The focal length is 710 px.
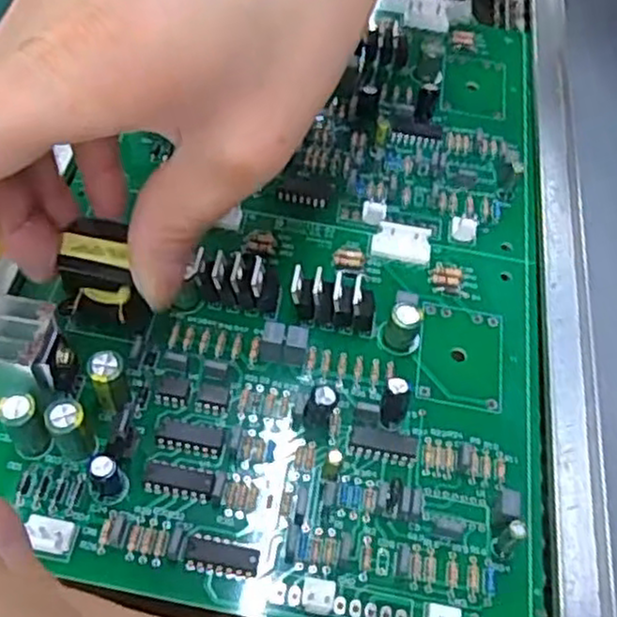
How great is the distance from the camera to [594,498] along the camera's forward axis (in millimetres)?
194

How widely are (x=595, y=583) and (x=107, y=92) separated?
0.165 meters

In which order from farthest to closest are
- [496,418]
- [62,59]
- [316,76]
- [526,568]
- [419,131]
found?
[419,131] → [496,418] → [526,568] → [316,76] → [62,59]

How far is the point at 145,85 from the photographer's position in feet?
0.479

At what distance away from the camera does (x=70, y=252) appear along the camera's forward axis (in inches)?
8.01

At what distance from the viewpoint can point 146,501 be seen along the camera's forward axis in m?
0.189

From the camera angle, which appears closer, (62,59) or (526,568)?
(62,59)

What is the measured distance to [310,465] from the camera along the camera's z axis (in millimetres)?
199

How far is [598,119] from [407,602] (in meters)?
0.202

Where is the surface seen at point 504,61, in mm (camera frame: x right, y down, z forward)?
(82, -104, 310)

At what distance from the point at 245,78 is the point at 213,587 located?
0.408ft

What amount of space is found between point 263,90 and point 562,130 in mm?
164

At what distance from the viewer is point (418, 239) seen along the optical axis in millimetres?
242

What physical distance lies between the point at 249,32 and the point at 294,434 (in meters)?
0.108

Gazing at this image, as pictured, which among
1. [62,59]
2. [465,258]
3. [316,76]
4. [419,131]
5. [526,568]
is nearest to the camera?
[62,59]

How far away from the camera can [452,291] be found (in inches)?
9.38

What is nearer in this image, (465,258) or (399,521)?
(399,521)

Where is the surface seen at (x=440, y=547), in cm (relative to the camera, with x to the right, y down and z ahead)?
(3.5, 6.4, 19.0)

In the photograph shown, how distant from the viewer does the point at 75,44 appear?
0.140 m

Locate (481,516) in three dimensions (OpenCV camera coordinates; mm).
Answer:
(47, 57, 196)

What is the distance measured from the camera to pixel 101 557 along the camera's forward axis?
7.02 inches

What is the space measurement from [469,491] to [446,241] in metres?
0.089

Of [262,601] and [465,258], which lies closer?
[262,601]
